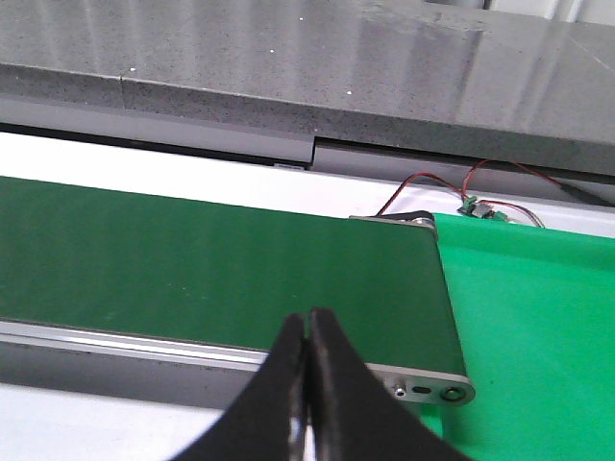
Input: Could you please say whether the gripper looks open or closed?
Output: The gripper looks closed or nearly closed, as its blurry dark tips are close together at the bottom of the view.
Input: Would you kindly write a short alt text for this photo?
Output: A dark green, belt-like surface in a metal frame, with a speckled grey slab behind it and a bright green area to the right.
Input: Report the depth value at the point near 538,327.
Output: 422 millimetres.
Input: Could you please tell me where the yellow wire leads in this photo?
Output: There is no yellow wire to be seen; the coloured wire in view is red, and it runs to the right behind the dark green surface.
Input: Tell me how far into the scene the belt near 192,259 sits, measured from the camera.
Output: 359 millimetres.
